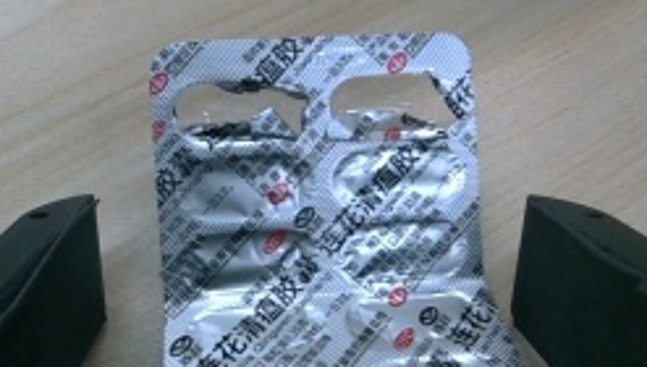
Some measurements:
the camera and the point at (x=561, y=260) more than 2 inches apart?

yes

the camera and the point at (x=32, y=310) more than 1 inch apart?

yes

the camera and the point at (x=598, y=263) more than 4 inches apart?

no

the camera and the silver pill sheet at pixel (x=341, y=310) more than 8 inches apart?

no

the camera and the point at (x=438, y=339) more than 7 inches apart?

no

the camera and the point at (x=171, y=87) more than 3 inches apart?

yes

